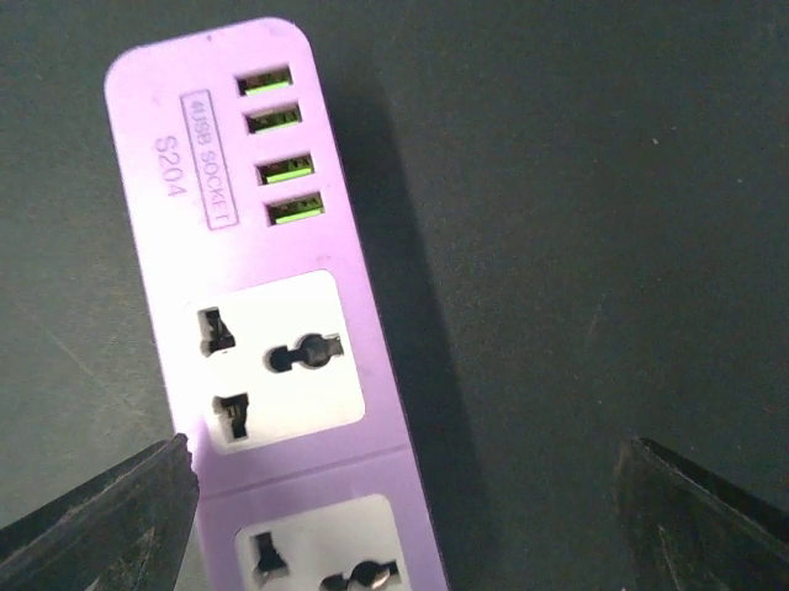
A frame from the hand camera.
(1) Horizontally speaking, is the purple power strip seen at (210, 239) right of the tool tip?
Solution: No.
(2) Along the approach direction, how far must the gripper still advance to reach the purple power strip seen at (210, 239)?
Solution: 3 cm from the fingertips.
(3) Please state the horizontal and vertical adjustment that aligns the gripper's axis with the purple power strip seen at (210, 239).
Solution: Move the gripper 4 cm to the left and 4 cm up.
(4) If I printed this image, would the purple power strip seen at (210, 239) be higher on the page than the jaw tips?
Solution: Yes.
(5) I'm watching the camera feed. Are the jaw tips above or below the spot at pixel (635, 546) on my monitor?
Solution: The jaw tips appear above the spot at pixel (635, 546) in the photo.
